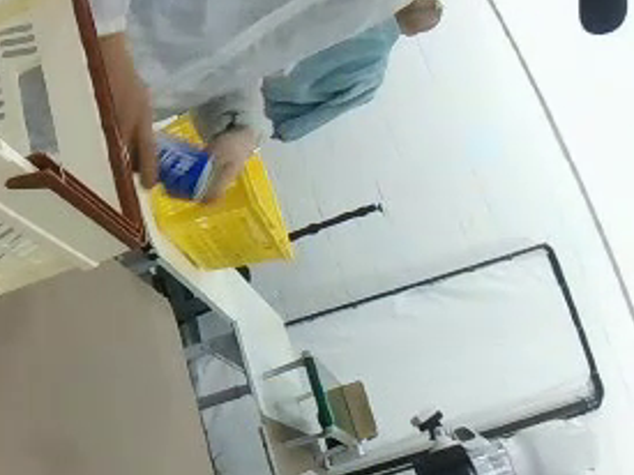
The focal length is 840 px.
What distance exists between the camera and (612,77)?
4.453 meters

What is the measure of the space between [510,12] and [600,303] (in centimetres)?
171.5

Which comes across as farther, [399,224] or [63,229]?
[399,224]

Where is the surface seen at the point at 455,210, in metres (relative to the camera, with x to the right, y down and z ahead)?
(0.752, -0.153, 4.510)

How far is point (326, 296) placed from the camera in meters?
4.536

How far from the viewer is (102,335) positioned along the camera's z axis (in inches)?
39.87

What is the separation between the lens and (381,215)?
4591 millimetres

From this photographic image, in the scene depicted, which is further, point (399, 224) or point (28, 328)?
point (399, 224)

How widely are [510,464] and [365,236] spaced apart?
353.4 cm

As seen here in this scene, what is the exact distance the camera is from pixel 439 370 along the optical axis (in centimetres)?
432.1

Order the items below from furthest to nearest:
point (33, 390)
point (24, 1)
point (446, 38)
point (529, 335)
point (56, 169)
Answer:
point (446, 38)
point (529, 335)
point (33, 390)
point (24, 1)
point (56, 169)

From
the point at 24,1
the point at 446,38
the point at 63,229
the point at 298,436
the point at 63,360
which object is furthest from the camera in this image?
the point at 446,38

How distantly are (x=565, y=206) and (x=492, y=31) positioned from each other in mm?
1096

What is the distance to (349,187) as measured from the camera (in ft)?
15.292

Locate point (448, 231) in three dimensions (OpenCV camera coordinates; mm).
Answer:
(710, -40, 4489)

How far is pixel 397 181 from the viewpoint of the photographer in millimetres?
4618

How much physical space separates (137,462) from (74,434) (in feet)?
0.560

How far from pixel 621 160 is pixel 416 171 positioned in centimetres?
113.7

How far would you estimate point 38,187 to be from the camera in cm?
43.3

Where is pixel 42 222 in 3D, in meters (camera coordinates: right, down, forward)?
(-0.161, -0.011, 0.476)

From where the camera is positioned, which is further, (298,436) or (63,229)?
(298,436)

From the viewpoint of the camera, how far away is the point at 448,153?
15.047ft

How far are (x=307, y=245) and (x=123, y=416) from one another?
143.73 inches
